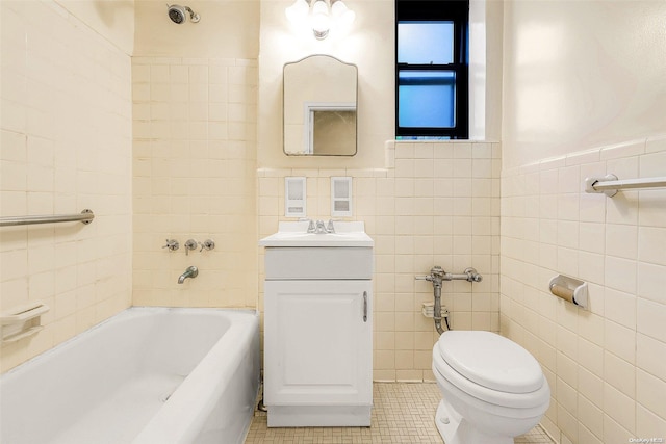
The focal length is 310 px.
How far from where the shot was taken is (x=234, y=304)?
1816mm

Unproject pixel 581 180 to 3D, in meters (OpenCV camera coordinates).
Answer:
(0.91, -0.15, 1.15)

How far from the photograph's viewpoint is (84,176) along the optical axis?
4.70 feet

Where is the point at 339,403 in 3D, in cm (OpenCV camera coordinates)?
(3, 77, 133)

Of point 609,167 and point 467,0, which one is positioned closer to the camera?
point 609,167

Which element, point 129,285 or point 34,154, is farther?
point 129,285

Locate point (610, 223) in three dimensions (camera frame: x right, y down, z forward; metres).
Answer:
(0.91, 0.00, 1.03)

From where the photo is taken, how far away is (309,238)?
134cm

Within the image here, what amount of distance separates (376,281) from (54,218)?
145cm

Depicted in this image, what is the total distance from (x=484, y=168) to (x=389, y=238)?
648 mm

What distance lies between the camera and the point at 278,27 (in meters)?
1.71

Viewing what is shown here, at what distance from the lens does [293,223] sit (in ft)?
5.60

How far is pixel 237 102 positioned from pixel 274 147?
1.11 ft

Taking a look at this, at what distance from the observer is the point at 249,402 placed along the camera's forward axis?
1402mm

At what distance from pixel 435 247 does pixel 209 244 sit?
1265 mm

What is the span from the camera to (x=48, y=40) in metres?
1.24

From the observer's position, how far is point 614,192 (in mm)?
1007

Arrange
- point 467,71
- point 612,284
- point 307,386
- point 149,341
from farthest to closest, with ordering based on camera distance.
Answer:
point 467,71 → point 149,341 → point 307,386 → point 612,284

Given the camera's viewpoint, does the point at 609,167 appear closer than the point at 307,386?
Yes

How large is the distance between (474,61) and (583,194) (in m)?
1.08

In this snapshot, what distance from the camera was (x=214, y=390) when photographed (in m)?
0.96

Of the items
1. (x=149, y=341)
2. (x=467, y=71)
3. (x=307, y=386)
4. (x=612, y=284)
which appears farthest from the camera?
(x=467, y=71)

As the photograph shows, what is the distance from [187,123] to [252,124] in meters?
0.36
